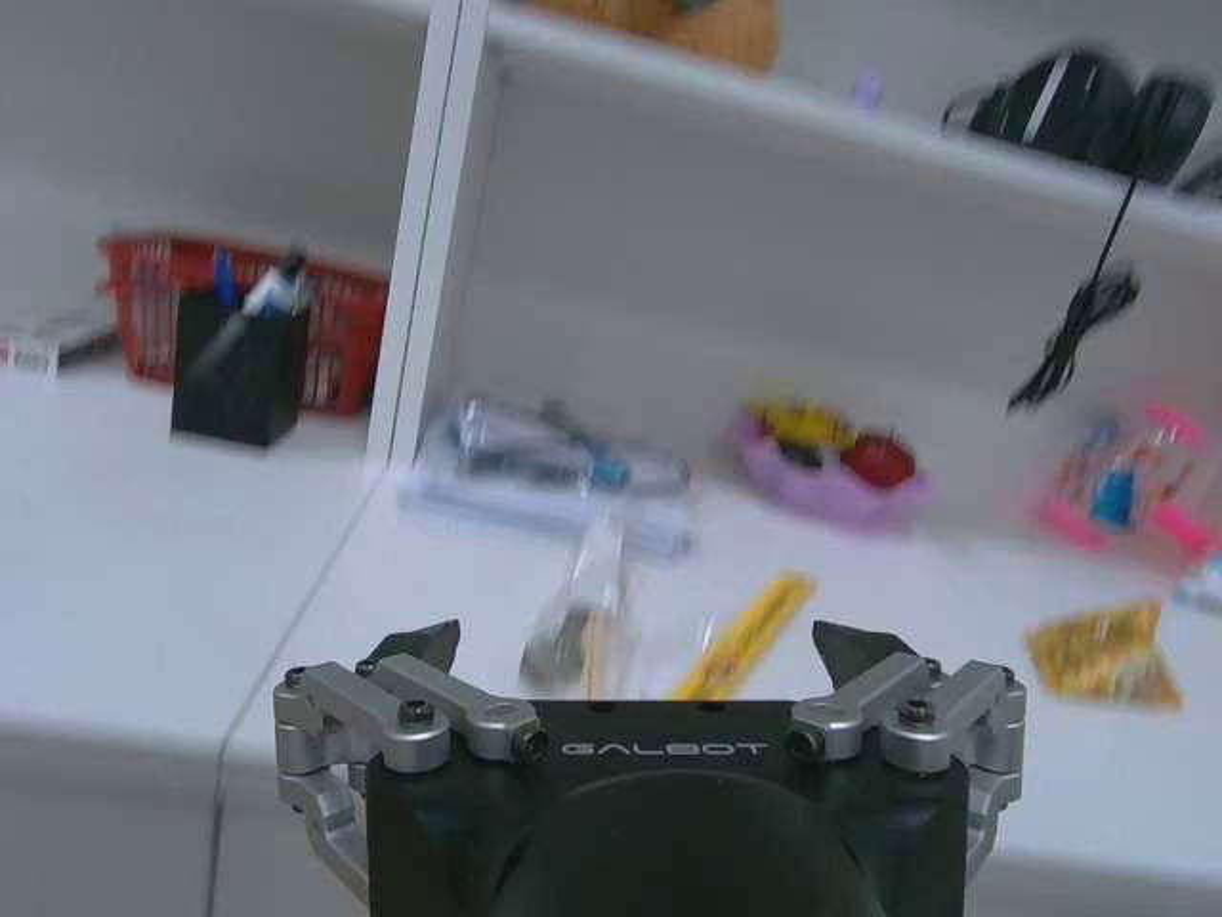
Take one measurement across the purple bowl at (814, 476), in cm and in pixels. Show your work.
Physical size: about 18.8 cm
Endpoints: (738, 450), (917, 511)
Size in pixels = sqrt((917 - 738)^2 + (511 - 450)^2) = 189 px
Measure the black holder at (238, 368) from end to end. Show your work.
Physical size: about 8.9 cm
Endpoints: (177, 363), (302, 374)
Size in pixels = sqrt((302 - 177)^2 + (374 - 363)^2) = 125 px
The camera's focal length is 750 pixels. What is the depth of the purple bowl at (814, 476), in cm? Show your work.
Distance from the camera = focal length * physical size / size in pixels = 750 * 18.8 / 189 = 74.6 cm
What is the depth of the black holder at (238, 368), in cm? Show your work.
Distance from the camera = focal length * physical size / size in pixels = 750 * 8.9 / 125 = 53.4 cm
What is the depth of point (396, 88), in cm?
72.7
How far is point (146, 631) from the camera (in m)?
0.348
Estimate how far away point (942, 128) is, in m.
0.754
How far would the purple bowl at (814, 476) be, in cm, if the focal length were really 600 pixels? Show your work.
Distance from the camera = focal length * physical size / size in pixels = 600 * 18.8 / 189 = 59.7 cm
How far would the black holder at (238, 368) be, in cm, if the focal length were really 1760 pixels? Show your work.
Distance from the camera = focal length * physical size / size in pixels = 1760 * 8.9 / 125 = 125.3 cm
